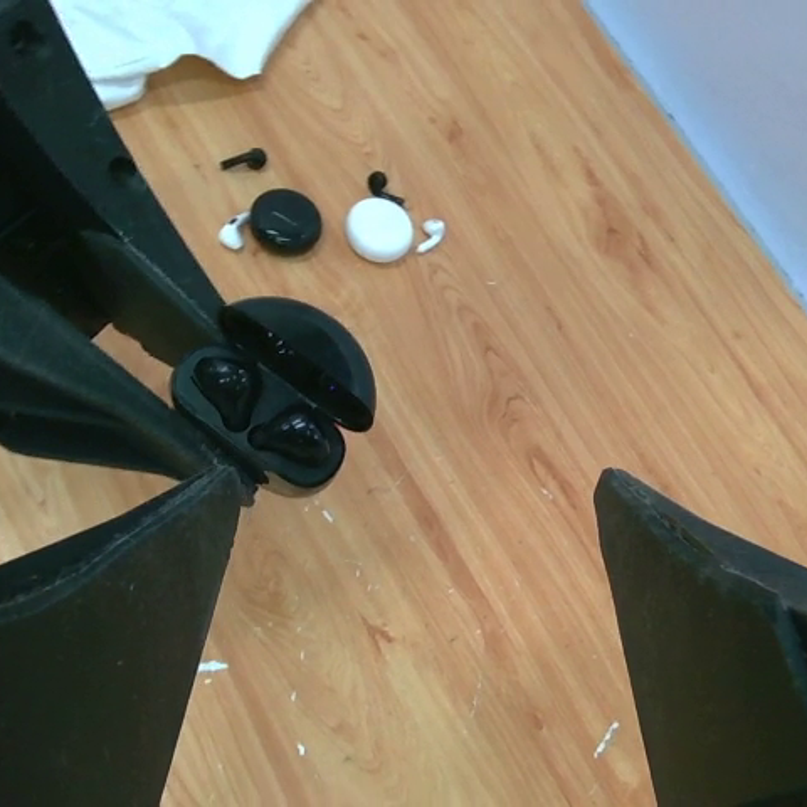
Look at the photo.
Suppose a grasp at the current spot misses the white earbud located at [231, 236]. Seen from the camera, which side of the white earbud located at [231, 236] did the empty grasp land on, right or left? Return JSON.
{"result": "right"}
Viewed upside down, would the small black earbud located at [226, 382] look lower in the photo than the white earbud located at [231, 236]? Return JSON.
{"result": "no"}
